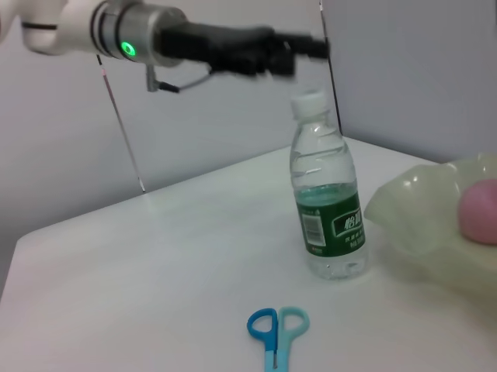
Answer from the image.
- Would a 1 inch slot accommodate the bottle widthwise?
- nope
- Need to know how long the bottle is before moving on. [inches] Tell me briefly.
- The maximum extent of the bottle is roughly 7.0 inches.
- What distance separates the bottle at (x=321, y=163) from the scissors at (x=276, y=340) (inches)? Tell me briefly.
- Going straight from the bottle at (x=321, y=163) to the scissors at (x=276, y=340) covers 6.1 inches.
